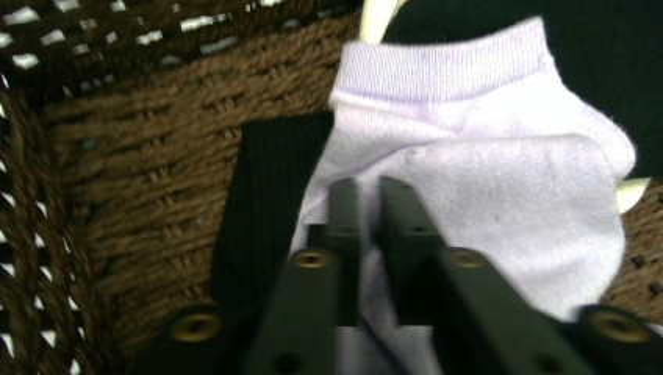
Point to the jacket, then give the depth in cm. no jacket in this image
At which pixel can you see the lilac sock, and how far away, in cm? (501, 180), 8.8 cm
